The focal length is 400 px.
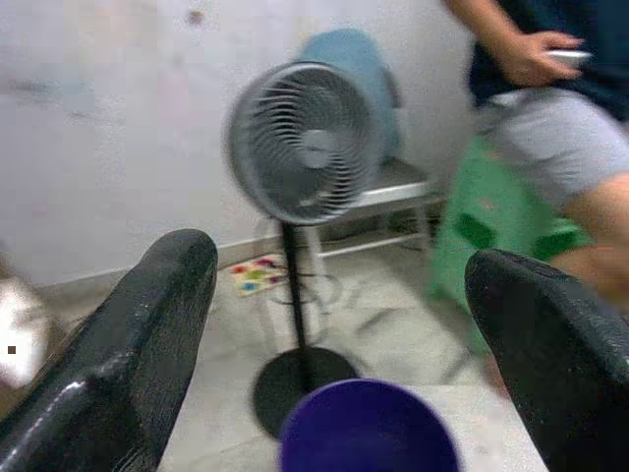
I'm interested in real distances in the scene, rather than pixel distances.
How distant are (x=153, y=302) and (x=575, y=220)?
869 mm

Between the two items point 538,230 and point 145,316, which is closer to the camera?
point 145,316

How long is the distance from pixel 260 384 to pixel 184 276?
3.357 feet

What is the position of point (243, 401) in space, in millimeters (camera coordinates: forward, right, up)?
(1002, -186, -418)

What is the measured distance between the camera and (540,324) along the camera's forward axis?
0.073 meters

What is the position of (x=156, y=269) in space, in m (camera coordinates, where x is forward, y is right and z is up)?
(0.074, -0.030, -0.006)

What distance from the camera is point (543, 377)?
0.235ft

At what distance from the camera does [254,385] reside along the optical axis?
1.023m

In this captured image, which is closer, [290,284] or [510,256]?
[510,256]

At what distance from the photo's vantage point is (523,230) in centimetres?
94.2

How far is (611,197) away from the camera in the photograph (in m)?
0.693

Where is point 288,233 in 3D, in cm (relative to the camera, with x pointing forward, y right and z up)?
(80.4, -5.8, 0.5)

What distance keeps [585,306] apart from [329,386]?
2.288ft

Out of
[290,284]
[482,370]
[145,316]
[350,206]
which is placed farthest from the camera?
[482,370]

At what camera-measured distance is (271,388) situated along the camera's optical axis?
100.5cm

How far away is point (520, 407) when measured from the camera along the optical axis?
0.080 metres

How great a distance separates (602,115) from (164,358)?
96.5cm

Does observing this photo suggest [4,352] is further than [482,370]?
No

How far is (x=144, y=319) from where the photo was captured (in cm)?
6.2

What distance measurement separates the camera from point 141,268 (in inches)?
2.96

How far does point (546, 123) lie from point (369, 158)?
0.384 metres

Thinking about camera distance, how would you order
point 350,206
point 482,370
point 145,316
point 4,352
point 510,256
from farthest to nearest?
point 482,370, point 350,206, point 4,352, point 510,256, point 145,316

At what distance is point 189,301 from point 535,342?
6.7cm
